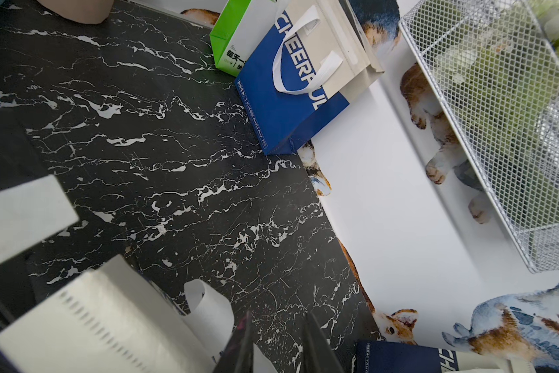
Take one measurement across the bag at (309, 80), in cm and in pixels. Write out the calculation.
Actual span ≈ 21.3 cm
Edges: (267, 32), (338, 113)
Span in pixels = √((338 − 267)² + (113 − 32)²) = 108 px
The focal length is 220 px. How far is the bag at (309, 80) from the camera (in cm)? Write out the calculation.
Distance = focal length × actual span / span in pixels = 220 × 21.3 / 108 = 43.4 cm
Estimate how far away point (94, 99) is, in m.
0.333
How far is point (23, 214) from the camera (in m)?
0.079
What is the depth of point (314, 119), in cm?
46.3
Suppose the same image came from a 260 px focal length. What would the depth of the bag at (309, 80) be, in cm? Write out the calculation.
Distance = focal length × actual span / span in pixels = 260 × 21.3 / 108 = 51.3 cm
